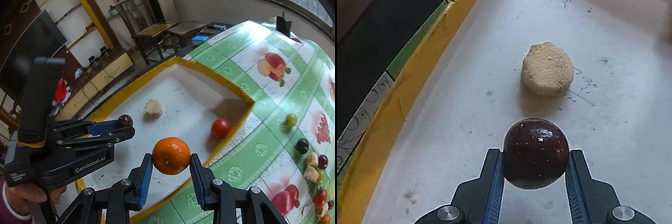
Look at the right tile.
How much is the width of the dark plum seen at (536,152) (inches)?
1.0 in
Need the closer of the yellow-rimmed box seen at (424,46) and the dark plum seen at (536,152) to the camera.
the dark plum
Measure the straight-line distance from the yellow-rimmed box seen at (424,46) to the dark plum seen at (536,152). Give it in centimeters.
7.3 cm
